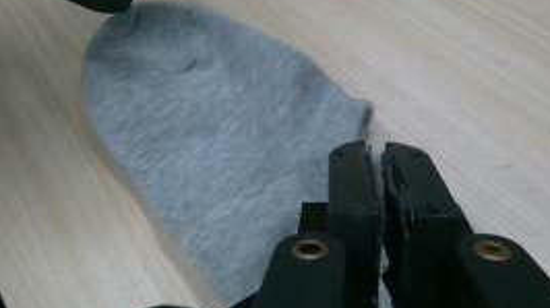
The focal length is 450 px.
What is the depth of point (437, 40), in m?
0.198
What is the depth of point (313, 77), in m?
0.183
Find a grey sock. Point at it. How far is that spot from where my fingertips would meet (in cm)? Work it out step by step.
Where the fingertips would meet: pixel (371, 185), depth ≈ 11.2 cm
Grey sock: pixel (222, 116), depth ≈ 18.2 cm
Forward = object depth - fingertip depth = 18.2 - 11.2 = 7.0 cm
Right of the fingertips ≈ -5.5 cm
Down from the fingertips ≈ -2.3 cm
Straight-line distance = √(forward² + right² + down²) = √(7.0² + (-5.5)² + (-2.3)²) = 9.2 cm
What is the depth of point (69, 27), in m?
0.226
